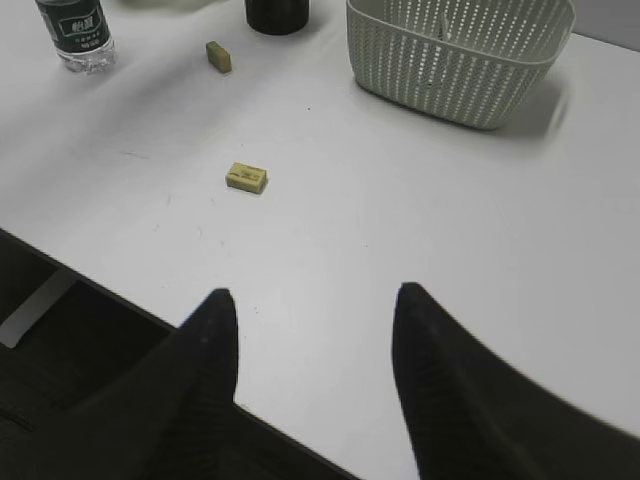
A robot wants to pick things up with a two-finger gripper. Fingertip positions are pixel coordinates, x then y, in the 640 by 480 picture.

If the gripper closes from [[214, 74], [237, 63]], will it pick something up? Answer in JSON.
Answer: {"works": true}

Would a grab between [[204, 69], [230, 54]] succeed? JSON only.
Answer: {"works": true}

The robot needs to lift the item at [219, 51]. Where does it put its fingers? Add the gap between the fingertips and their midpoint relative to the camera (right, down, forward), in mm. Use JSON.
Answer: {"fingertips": [[205, 69], [231, 56]], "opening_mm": 35, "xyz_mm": [-115, -176, 547]}

